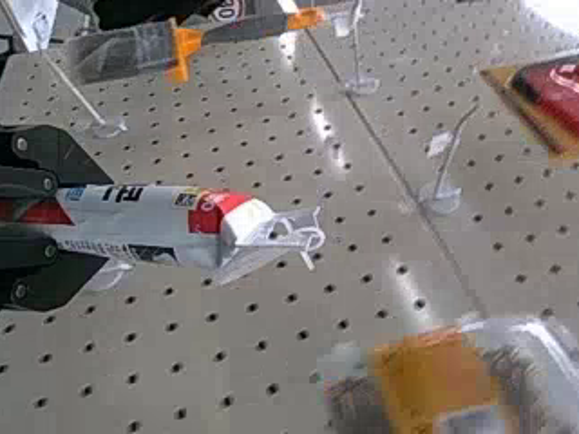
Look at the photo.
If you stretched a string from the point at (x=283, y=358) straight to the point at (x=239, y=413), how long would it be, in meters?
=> 0.043m
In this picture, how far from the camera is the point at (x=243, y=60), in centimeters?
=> 49.5cm
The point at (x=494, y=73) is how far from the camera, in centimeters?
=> 34.5cm
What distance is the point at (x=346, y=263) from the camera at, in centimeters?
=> 30.9cm
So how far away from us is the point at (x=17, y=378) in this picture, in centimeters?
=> 25.2cm
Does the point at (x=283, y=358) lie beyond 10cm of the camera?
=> yes
